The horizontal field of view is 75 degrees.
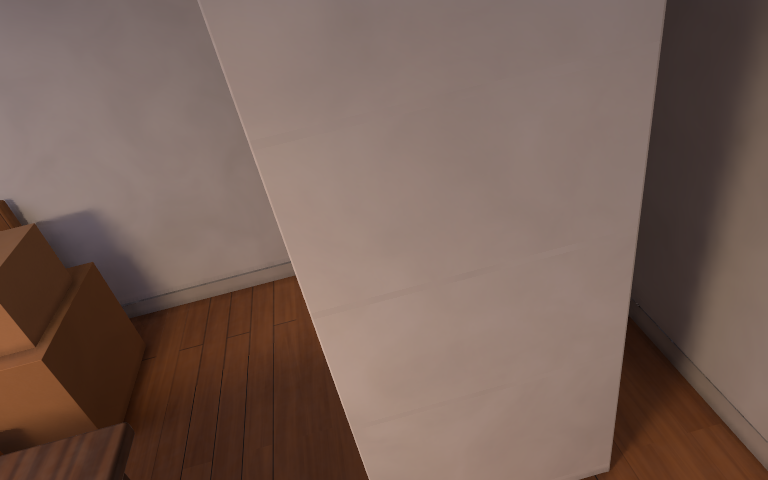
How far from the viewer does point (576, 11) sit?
84.1 cm

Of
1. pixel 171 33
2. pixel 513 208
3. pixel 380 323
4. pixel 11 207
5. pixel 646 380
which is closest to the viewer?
pixel 513 208

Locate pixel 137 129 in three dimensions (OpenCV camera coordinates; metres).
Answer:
(-1.129, -0.506, 2.313)

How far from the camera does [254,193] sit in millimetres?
2585

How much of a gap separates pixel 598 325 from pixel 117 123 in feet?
7.051

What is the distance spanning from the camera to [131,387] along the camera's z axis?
7.728ft

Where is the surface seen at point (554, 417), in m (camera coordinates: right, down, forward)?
(0.487, 0.507, 1.442)

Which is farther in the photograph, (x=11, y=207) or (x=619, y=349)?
(x=11, y=207)

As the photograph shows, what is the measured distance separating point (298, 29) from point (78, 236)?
2.269 meters

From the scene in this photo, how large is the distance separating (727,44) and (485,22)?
0.896 m

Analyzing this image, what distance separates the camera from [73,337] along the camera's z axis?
2.011m

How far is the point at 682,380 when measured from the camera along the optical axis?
6.179 feet

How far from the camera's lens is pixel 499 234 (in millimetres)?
1059

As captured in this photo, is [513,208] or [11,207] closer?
[513,208]

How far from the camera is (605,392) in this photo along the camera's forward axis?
1.423 metres

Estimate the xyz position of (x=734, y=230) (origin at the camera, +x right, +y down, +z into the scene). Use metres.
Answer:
(1.013, -0.027, 1.460)

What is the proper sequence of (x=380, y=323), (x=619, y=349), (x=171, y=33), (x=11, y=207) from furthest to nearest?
(x=11, y=207)
(x=171, y=33)
(x=619, y=349)
(x=380, y=323)

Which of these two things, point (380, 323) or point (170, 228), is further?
point (170, 228)

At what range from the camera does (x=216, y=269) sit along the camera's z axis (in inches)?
109.59

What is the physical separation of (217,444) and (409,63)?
1.777 meters

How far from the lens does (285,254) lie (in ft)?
9.230

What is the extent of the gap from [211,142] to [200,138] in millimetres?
52

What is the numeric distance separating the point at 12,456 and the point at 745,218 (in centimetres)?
197.4
